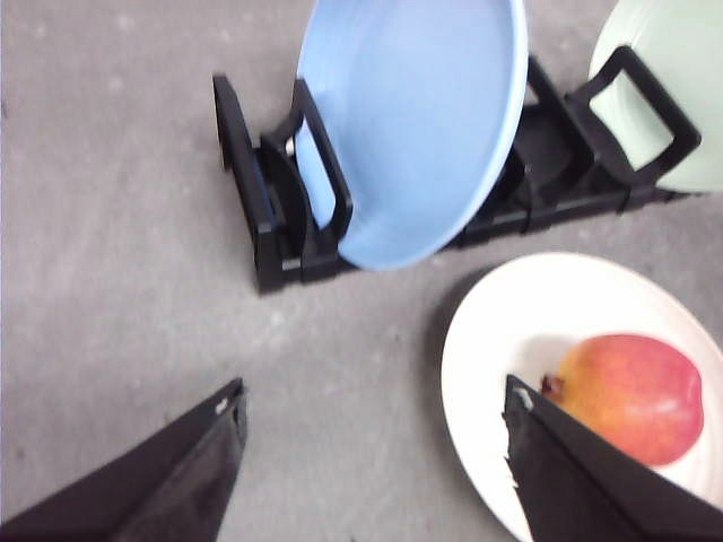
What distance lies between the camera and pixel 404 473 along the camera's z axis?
1.001ft

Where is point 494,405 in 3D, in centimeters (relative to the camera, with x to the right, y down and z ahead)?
(7.6, 8.7, 33.1)

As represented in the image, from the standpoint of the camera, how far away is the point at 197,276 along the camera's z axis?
0.340 metres

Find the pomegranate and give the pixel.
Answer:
(633,395)

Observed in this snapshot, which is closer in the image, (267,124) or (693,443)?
(693,443)

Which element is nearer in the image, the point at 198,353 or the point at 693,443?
the point at 693,443

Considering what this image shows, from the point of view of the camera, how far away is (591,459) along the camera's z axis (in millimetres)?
89

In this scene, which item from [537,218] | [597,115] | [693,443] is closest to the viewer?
[693,443]

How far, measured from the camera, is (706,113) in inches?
15.98

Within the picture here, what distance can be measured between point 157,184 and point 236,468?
299 millimetres

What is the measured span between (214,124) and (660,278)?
37.3 cm

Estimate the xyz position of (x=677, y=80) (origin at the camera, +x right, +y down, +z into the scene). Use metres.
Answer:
(0.246, -0.155, 0.422)

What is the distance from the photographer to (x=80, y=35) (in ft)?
1.385

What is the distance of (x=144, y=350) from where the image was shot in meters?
0.311

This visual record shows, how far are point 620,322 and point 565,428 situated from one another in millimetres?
307

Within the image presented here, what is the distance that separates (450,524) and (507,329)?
0.423 feet

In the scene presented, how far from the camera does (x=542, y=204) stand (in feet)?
1.273

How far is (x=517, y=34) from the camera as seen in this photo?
0.235 metres
